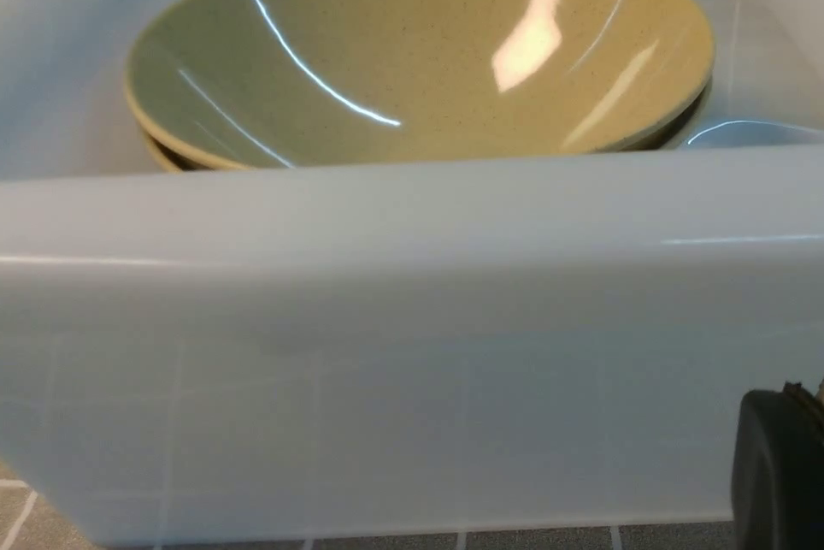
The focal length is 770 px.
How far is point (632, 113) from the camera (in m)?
0.318
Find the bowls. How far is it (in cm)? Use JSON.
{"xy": [416, 54], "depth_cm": 38.7}
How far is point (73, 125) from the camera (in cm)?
27.0
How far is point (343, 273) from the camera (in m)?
0.141
